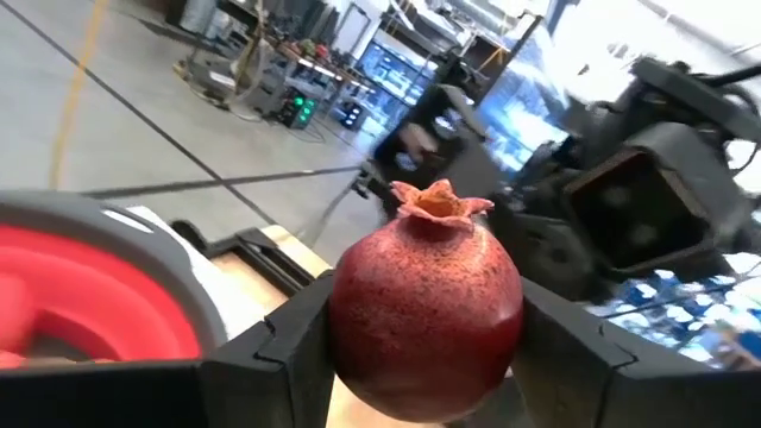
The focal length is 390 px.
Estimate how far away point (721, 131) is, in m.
0.186
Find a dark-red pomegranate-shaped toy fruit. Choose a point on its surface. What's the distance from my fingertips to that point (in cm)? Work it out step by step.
Where the fingertips would meet: at (419, 285), depth ≈ 11.0 cm
Dark-red pomegranate-shaped toy fruit: at (426, 304), depth ≈ 7.8 cm
Forward = object depth - fingertip depth = 7.8 - 11.0 = -3.2 cm
Right of the fingertips ≈ -0.1 cm
Down from the fingertips ≈ -0.1 cm
Distance = √(forward² + right² + down²) = √((-3.2)² + (-0.1)² + (-0.1)²) = 3.2 cm
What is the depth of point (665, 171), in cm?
14.9
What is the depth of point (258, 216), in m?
2.734
